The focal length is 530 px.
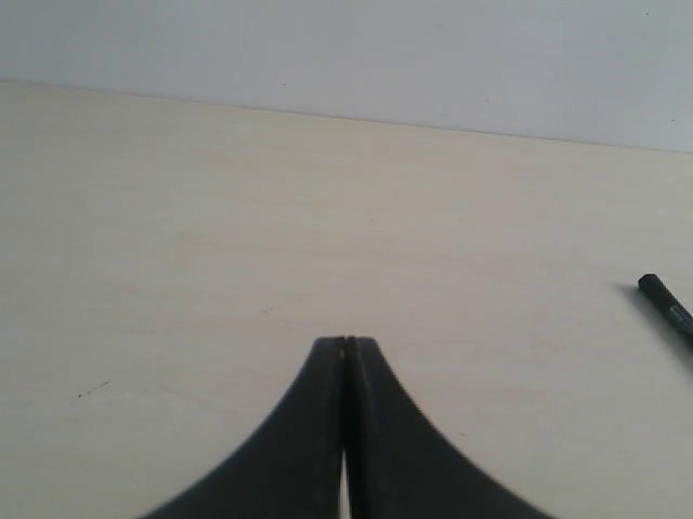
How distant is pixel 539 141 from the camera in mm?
661

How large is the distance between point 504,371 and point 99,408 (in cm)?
24.5

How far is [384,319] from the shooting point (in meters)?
0.378

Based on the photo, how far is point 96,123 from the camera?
1.905 feet

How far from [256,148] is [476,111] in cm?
27.2

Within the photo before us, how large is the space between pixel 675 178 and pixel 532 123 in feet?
0.553

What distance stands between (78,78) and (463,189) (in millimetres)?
456

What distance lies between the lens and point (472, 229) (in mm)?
484

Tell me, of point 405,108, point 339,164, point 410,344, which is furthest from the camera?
point 405,108

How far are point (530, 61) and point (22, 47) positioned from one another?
1.861 feet

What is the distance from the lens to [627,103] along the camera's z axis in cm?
64.4

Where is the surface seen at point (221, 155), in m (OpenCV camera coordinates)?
(-0.127, -0.083, 0.551)

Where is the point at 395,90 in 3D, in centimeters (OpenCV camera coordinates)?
(6.0, -17.1, 62.9)

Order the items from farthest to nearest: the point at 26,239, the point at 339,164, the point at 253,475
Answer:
the point at 339,164 → the point at 26,239 → the point at 253,475

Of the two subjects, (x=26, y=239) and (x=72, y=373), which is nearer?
(x=72, y=373)

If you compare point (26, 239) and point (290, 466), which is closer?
point (290, 466)

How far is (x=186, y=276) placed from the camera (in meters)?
0.395

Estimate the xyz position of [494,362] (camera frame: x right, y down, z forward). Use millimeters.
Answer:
(99, 84, 354)

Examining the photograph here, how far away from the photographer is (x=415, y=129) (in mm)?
654

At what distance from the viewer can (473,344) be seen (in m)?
0.366

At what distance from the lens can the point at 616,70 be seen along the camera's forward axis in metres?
0.619

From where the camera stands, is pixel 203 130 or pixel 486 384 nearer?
pixel 486 384

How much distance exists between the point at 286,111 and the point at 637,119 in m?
0.428
